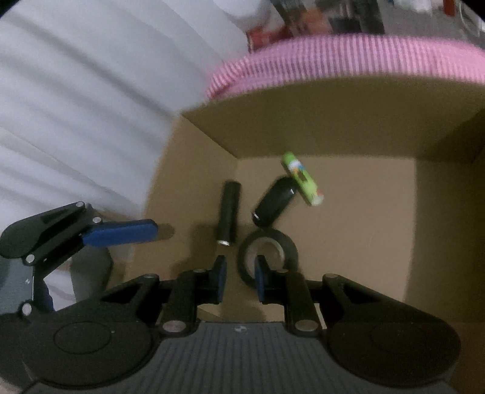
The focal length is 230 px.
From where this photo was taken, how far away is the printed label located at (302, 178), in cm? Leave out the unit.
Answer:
21.8
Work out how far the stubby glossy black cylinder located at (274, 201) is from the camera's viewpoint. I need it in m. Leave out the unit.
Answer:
0.228
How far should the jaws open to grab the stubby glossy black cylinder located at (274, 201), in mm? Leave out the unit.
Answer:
25
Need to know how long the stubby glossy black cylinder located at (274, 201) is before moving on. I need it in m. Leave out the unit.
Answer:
0.061
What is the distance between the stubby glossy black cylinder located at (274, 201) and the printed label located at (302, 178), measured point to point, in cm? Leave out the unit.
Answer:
3.6
